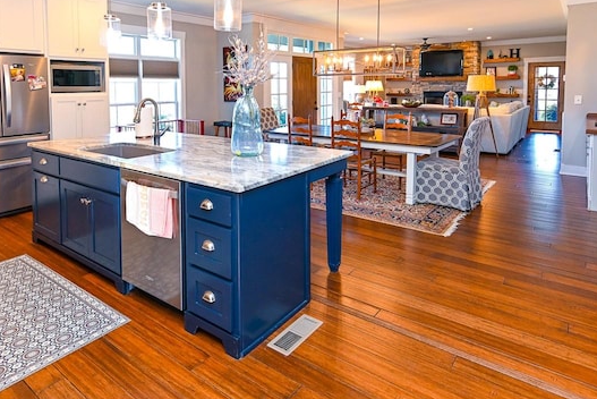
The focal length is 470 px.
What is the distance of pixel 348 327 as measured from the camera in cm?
264

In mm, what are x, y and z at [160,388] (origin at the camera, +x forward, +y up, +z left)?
(2089, -845, 621)

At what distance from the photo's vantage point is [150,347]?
2.41 m

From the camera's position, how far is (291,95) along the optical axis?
9080 millimetres

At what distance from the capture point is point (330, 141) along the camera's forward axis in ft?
19.2

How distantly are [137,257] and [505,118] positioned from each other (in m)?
7.94

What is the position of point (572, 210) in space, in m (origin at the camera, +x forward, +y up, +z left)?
(5.06, -0.11, -2.93)

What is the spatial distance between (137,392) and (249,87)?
5.67 ft

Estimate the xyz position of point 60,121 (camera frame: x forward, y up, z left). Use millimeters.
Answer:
(5072, 861, 2642)

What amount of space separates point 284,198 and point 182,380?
1033 millimetres

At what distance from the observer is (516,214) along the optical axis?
4.93m

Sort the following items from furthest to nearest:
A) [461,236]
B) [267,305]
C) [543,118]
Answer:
1. [543,118]
2. [461,236]
3. [267,305]

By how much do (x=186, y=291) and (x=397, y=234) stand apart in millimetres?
2310

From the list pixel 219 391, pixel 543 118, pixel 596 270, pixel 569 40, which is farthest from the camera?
pixel 543 118

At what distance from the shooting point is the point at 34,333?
250 cm

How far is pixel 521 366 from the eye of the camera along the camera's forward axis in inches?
89.6

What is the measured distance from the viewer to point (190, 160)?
9.35 feet

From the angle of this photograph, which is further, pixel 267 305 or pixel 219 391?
pixel 267 305

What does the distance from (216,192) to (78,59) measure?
12.9ft

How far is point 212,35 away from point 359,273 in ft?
20.4

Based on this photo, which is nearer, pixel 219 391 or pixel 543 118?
pixel 219 391

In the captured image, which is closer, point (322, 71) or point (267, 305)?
point (267, 305)

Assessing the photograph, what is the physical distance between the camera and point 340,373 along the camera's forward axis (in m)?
2.21
